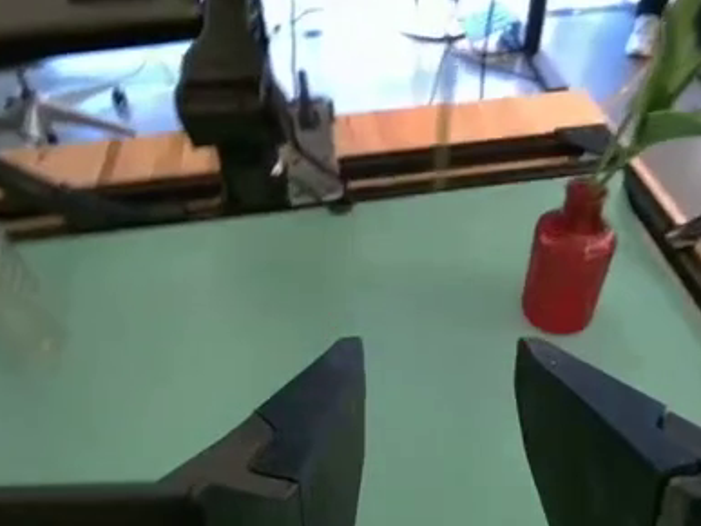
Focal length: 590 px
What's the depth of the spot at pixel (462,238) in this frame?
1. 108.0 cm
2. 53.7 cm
2
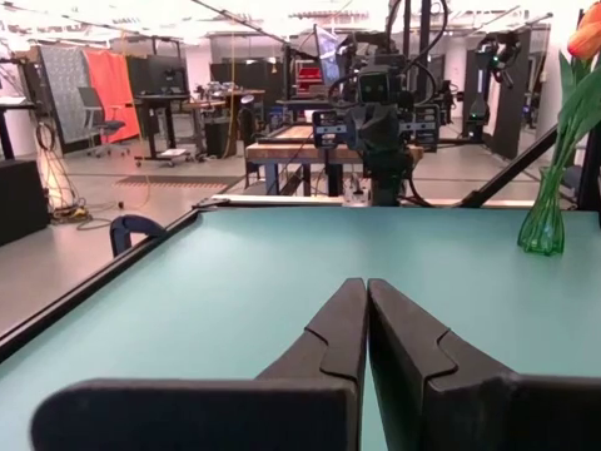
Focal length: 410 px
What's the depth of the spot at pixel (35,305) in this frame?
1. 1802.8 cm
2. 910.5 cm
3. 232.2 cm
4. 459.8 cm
3
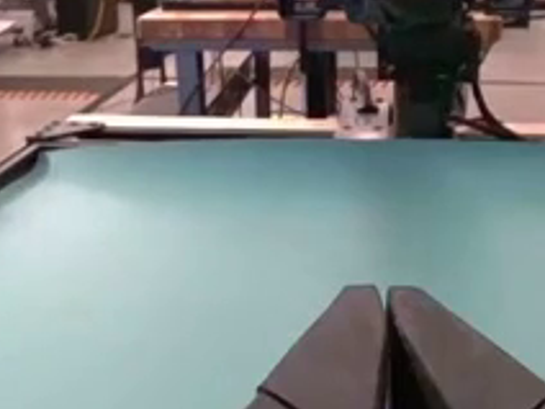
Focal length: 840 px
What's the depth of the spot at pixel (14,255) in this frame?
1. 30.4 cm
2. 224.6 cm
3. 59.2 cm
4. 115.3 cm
3
